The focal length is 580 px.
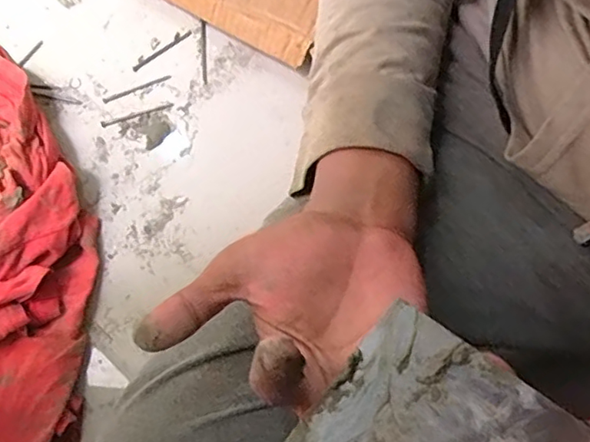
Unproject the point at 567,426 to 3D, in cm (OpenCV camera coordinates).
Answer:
(10.0, 7.6, 21.4)

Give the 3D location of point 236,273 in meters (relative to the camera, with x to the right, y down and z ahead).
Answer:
(-0.028, 0.025, 0.272)

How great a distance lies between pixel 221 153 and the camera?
1.881 ft

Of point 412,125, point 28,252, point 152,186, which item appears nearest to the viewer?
point 412,125

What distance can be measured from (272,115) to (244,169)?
0.066 metres

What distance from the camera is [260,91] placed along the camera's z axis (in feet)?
1.950

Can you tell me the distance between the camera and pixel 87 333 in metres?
0.513

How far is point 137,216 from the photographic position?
0.550 metres

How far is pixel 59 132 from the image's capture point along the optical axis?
0.566m

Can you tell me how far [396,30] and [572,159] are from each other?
128 mm

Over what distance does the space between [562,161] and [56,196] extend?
15.76 inches

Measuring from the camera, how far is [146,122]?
0.579 meters

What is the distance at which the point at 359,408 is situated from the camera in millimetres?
222

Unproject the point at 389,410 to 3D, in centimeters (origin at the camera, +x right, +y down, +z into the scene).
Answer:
(3.6, 7.3, 22.1)

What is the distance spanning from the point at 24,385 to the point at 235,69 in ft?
1.187

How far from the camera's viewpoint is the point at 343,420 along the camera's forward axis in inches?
8.68

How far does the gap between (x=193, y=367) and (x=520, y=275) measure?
20.4 cm

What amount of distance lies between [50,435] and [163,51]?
388 mm

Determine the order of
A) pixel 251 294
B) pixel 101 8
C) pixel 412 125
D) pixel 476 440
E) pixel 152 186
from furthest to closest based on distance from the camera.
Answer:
pixel 101 8
pixel 152 186
pixel 412 125
pixel 251 294
pixel 476 440

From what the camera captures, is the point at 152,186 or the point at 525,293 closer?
the point at 525,293

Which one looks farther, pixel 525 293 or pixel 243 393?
pixel 525 293

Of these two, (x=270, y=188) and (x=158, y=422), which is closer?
(x=158, y=422)

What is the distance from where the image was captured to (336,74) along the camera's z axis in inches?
13.77
